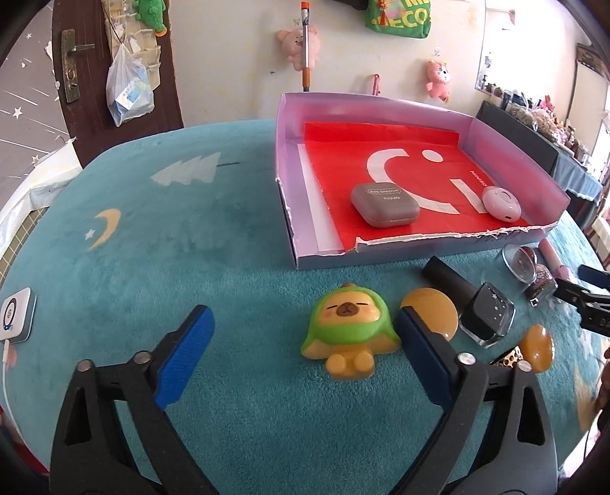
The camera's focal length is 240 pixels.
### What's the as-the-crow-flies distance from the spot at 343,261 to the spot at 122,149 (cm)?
47.3

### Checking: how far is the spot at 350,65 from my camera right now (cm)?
90.6

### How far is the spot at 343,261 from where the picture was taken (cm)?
14.0

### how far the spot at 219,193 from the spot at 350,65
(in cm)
113.0

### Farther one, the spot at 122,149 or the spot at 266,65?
spot at 266,65

